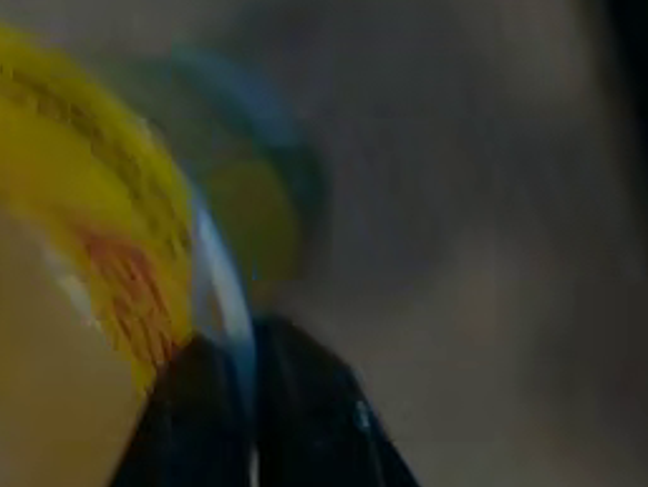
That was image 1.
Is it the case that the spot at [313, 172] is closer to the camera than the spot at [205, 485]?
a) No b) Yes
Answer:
a) No
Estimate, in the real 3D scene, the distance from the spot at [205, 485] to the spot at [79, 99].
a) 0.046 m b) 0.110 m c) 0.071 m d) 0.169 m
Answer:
a) 0.046 m
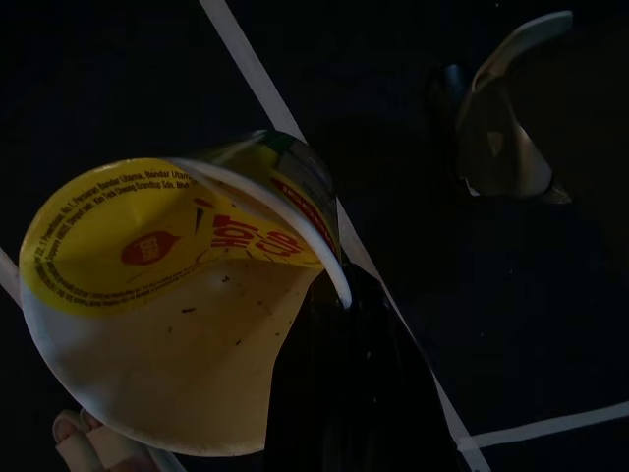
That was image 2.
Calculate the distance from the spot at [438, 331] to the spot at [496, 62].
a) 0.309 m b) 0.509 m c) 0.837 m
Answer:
b) 0.509 m
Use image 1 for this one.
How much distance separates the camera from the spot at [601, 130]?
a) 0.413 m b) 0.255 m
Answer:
b) 0.255 m
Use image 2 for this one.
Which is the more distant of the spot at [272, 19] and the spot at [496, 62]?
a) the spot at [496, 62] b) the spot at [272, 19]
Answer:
b) the spot at [272, 19]
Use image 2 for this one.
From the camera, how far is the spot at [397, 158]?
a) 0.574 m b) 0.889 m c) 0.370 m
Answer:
a) 0.574 m
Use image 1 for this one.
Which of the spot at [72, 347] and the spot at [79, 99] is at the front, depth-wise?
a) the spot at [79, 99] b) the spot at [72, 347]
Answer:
a) the spot at [79, 99]
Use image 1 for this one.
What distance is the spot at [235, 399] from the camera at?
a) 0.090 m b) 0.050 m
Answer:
a) 0.090 m
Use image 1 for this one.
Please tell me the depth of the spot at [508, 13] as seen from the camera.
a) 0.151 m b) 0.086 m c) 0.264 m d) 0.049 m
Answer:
c) 0.264 m
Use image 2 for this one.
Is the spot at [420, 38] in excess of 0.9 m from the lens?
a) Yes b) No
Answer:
b) No
